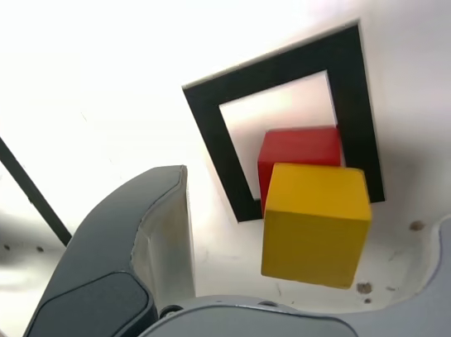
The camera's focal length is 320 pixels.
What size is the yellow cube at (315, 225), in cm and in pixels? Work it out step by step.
True size ~ 5.6 cm
Edge pixels: (306, 283), (326, 165)
Apparent size = sqrt((326 - 306)**2 + (283 - 165)**2) = 120 px
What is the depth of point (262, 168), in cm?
16.7
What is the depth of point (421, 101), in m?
0.16
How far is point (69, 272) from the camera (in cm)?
7.6
